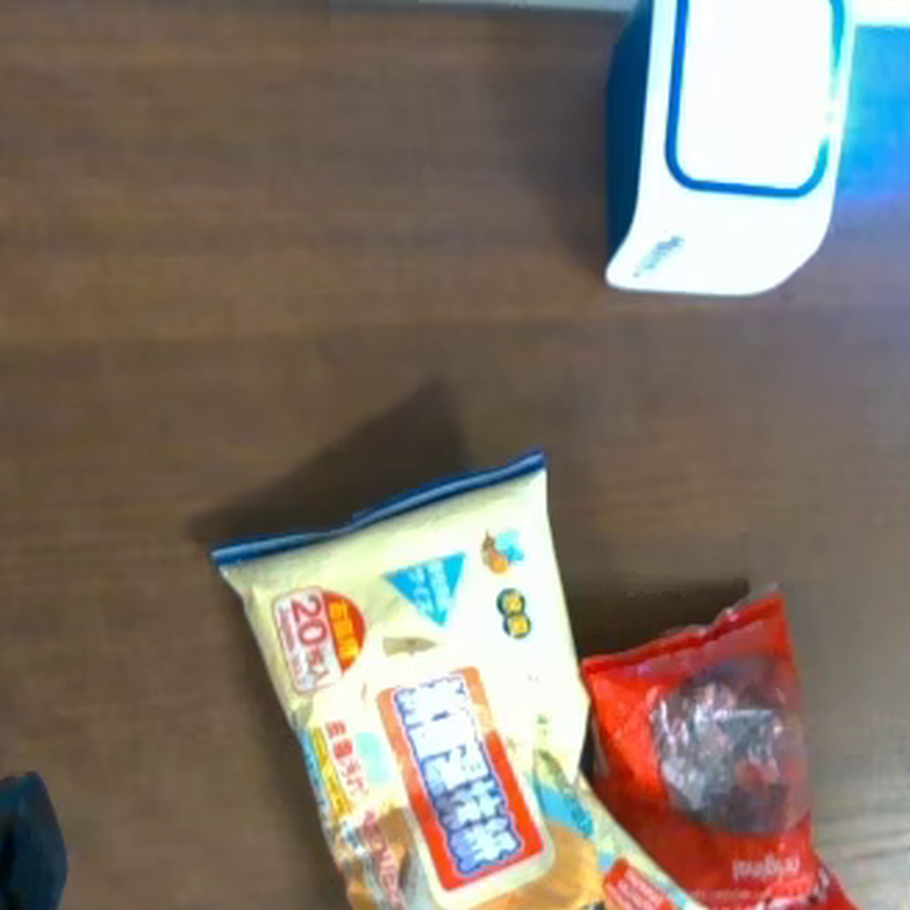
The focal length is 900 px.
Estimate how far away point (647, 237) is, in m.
0.380
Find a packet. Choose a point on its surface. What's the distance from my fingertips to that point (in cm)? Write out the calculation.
Where the fingertips would meet: pixel (502, 820), depth: about 9.5 cm
Packet: pixel (511, 897), depth: about 34.0 cm
Forward = object depth - fingertip depth = 34.0 - 9.5 = 24.5 cm
Right of the fingertips: about 0.1 cm
Down from the fingertips: about 11.6 cm
Total distance = sqrt(forward^2 + right^2 + down^2) = sqrt(24.5^2 + 0.1^2 + 11.6^2) = 27.1 cm
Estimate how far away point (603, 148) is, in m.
0.434
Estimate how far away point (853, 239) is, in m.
0.464
